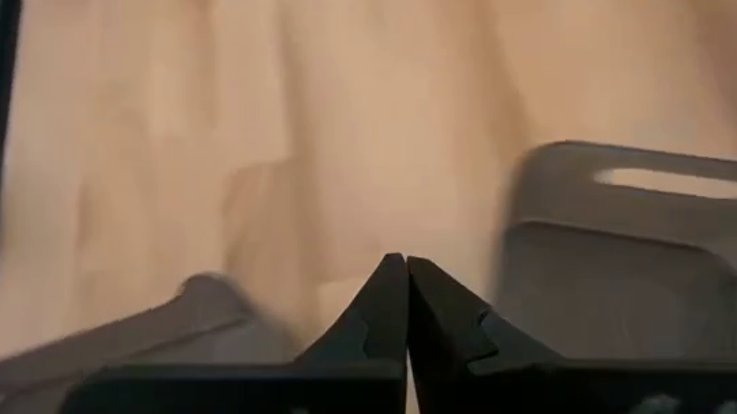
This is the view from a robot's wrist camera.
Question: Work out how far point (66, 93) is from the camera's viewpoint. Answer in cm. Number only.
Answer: 29.4

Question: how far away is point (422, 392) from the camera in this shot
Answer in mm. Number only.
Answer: 83

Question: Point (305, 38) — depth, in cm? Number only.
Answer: 28.5

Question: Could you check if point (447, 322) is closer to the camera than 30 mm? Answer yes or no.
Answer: No

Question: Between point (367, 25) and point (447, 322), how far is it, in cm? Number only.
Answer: 25.2

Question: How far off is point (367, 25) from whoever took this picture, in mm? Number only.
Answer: 282

